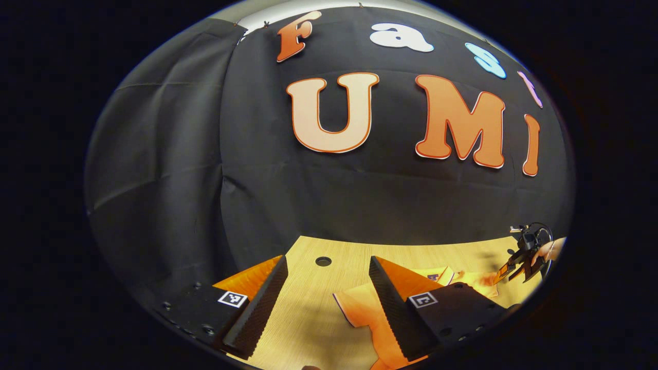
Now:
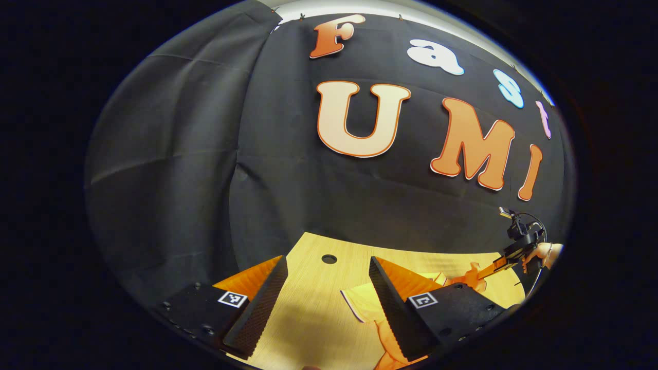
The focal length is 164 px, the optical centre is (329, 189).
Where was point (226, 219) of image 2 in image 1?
[222, 230]
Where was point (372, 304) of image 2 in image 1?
[366, 306]
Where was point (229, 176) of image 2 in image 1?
[217, 189]
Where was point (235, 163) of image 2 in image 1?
[222, 176]
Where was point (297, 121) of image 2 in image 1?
[272, 126]
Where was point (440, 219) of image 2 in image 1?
[439, 208]
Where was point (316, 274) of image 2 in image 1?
[308, 277]
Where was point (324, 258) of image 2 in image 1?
[318, 260]
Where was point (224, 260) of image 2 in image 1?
[226, 268]
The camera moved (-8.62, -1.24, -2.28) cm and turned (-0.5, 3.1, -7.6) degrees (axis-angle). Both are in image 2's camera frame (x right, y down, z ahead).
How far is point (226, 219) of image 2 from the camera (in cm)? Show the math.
Same point in image 1: (222, 230)
Lens distortion: too large to triangulate
Estimated depth ≈ 58.0 cm
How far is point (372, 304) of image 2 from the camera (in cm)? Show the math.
Same point in image 1: (366, 306)
Lens distortion: too large to triangulate
Estimated depth ≈ 34.1 cm
